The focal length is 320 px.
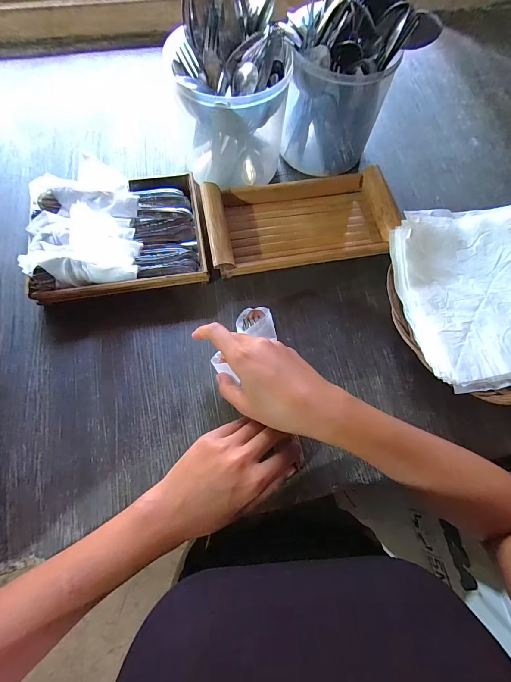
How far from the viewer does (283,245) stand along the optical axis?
42.5cm

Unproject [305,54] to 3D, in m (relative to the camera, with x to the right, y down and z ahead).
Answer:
(0.055, -0.319, 0.356)

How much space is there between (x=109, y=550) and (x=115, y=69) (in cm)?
70.6

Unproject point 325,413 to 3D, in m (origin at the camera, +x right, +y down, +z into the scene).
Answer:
(0.058, 0.060, 0.266)

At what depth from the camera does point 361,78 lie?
353 mm

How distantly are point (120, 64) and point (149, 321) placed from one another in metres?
0.49

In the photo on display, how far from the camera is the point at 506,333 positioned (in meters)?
0.37

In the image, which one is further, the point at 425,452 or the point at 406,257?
the point at 406,257

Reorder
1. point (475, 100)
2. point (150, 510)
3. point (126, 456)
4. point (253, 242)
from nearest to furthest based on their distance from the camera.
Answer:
point (150, 510) < point (126, 456) < point (253, 242) < point (475, 100)

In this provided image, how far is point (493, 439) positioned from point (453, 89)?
1.964 feet

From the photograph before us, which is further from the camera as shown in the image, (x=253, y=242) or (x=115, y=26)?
(x=115, y=26)

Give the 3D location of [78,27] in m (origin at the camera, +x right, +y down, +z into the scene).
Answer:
(-0.310, -0.548, 0.561)

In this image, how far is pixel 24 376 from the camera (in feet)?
1.18

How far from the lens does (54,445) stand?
1.101 feet

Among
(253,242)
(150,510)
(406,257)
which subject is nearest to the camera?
(150,510)

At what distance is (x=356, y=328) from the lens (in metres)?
0.40

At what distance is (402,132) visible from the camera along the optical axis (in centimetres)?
52.4

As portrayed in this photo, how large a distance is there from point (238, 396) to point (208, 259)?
17.4 cm

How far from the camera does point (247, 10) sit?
348 millimetres

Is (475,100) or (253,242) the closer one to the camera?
(253,242)

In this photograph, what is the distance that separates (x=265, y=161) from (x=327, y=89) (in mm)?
121

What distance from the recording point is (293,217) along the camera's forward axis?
1.449 feet

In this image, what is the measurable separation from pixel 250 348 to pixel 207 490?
4.89 inches
